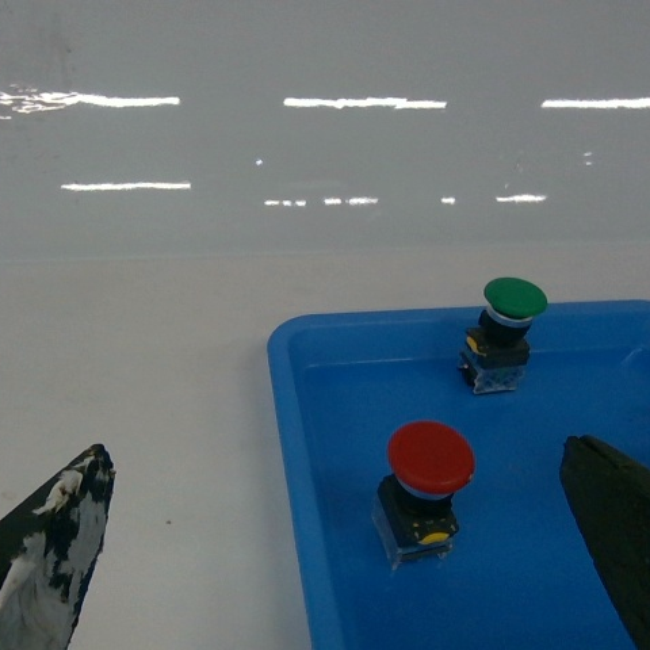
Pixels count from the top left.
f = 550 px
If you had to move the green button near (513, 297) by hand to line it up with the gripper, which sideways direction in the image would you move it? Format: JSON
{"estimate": "left"}
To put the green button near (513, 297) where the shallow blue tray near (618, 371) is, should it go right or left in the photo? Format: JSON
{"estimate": "right"}
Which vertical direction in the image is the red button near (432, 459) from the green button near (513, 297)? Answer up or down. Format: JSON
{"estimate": "down"}
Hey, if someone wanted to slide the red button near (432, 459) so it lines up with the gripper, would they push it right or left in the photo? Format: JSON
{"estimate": "left"}
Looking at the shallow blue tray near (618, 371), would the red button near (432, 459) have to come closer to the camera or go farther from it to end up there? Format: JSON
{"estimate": "farther"}
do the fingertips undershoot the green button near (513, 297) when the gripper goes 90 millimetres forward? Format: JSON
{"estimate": true}
